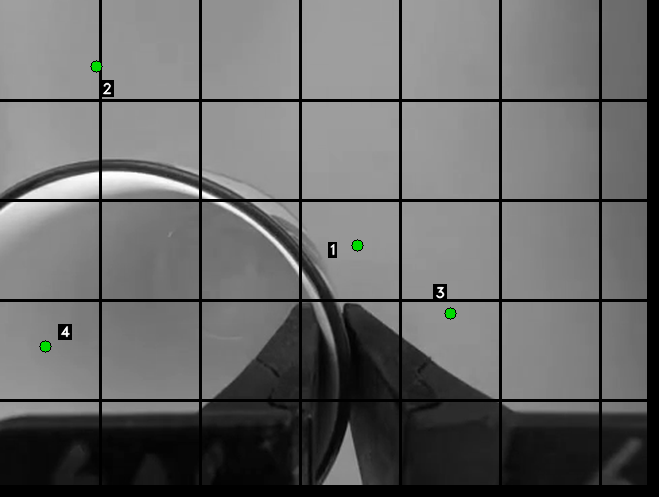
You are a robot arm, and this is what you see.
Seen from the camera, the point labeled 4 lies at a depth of 11.6 cm.
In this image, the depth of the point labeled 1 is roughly 34.0 cm.
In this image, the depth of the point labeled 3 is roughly 33.2 cm.
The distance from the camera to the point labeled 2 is 36.4 cm.
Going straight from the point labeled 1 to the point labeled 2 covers 27.3 cm.
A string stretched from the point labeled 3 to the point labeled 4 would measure 27.7 cm.
